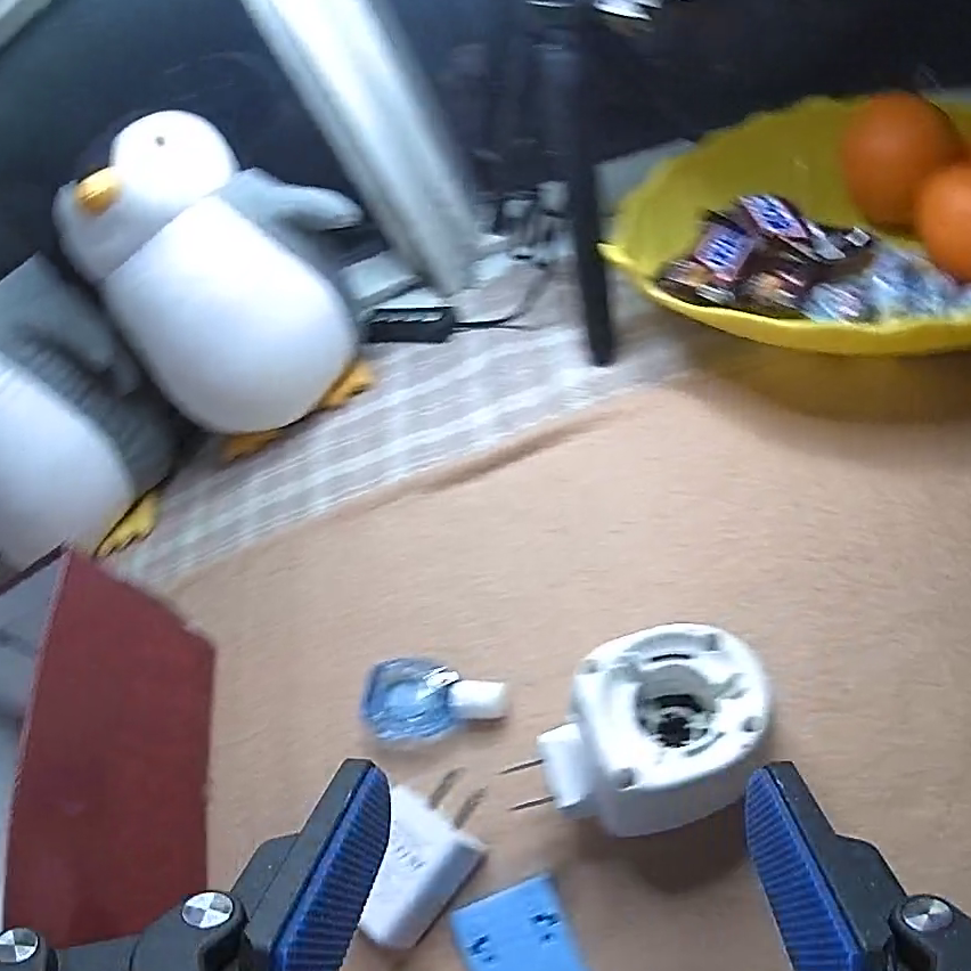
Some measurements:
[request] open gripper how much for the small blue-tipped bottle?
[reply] From the image, the width of the small blue-tipped bottle is estimated at 2.9 centimeters.
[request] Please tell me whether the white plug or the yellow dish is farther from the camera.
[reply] Out of the white plug and the yellow dish, the one further from the camera is the yellow dish.
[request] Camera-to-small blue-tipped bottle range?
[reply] Along the camera's viewing axis, the small blue-tipped bottle is 26.0 centimeters out.
